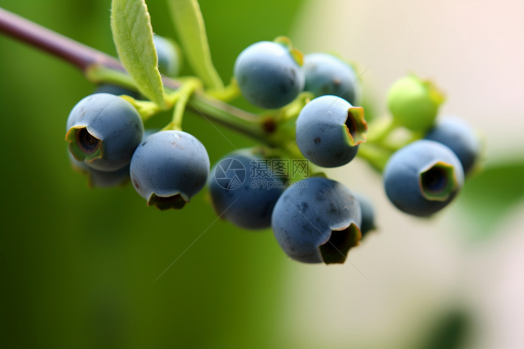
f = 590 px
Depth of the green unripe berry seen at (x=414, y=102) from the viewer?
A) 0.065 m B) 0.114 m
B) 0.114 m
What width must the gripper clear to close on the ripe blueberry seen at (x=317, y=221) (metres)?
0.013 m.
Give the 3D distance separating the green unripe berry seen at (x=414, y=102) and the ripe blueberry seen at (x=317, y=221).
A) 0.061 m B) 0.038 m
B) 0.038 m
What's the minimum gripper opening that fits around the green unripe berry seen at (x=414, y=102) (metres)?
0.010 m.
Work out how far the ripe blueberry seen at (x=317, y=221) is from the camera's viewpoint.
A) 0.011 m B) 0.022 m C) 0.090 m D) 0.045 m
C) 0.090 m
